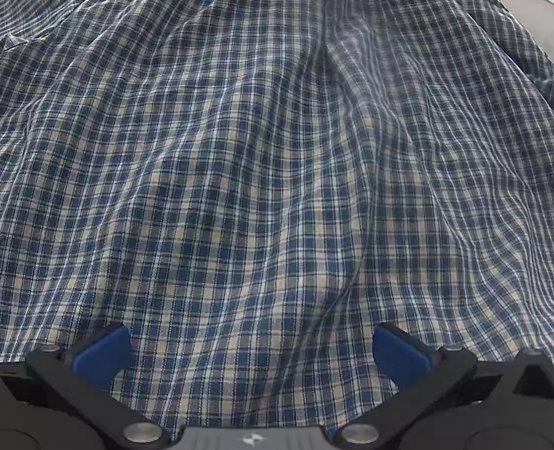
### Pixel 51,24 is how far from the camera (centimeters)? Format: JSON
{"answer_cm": 20.9}

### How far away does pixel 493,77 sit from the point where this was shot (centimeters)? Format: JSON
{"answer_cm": 24.3}

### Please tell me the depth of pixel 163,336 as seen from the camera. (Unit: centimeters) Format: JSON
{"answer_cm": 14.0}

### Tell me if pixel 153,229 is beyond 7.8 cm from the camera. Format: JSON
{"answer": true}

